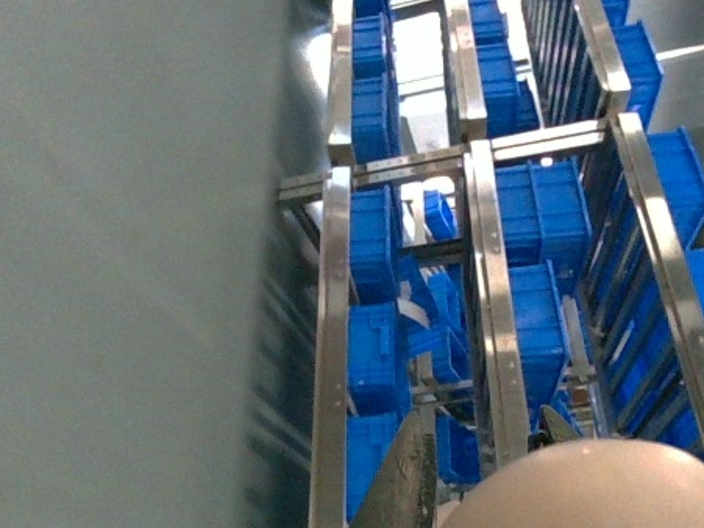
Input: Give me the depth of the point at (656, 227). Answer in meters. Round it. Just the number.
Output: 1.90
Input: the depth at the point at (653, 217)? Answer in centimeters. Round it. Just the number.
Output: 192
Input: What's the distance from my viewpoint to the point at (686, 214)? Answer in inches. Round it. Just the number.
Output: 78
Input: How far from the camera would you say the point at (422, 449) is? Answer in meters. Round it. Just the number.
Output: 0.09
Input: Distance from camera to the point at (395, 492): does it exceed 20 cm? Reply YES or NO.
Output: NO
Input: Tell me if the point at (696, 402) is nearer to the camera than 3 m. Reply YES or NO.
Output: YES
